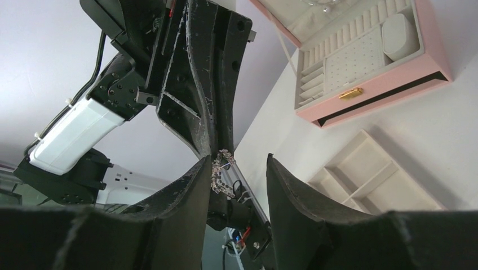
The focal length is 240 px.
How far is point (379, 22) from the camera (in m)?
0.399
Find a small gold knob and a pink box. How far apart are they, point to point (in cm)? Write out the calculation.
Small gold knob: pixel (355, 92), depth ~ 38.7 cm
Pink box: pixel (382, 81), depth ~ 36.0 cm
Difference across the image ~ 3.0 cm
Depth difference = 38.7 - 36.0 = 2.7 cm
Distance = sqrt(difference across the image**2 + depth difference**2) = sqrt(3.0**2 + 2.7**2) = 4.0 cm
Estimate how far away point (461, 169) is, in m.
0.294
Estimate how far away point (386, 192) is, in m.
0.352
